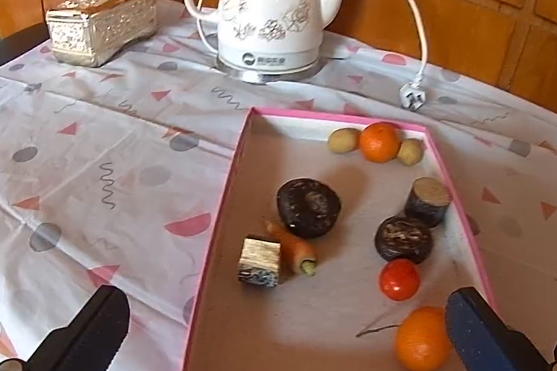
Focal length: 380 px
Suppose a sheet of paper hides the photo's left half. Would most of the patterned cloth at [34, 183] be hidden? Answer: yes
To centre the smaller orange at [380, 141] in the next shot, should the wrist yaw left or right? Answer: right
If someone behind the camera can't find the smaller orange at [380, 141], should I say check to the left or right of the white floral kettle? Answer: right
